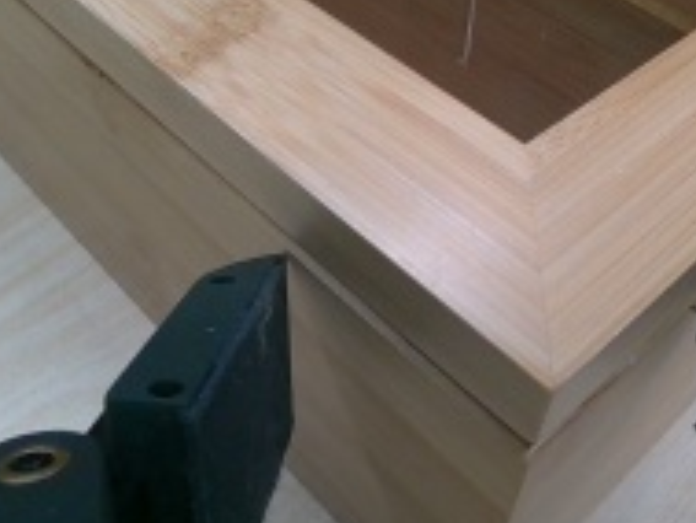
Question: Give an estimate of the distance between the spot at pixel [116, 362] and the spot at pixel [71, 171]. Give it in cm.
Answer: 4cm

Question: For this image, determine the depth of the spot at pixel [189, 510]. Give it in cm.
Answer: 7cm

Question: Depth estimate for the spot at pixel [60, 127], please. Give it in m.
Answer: 0.16m

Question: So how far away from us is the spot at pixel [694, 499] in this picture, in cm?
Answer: 15cm

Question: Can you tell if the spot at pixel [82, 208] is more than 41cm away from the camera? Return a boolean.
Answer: false

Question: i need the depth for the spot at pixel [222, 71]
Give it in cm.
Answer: 9cm

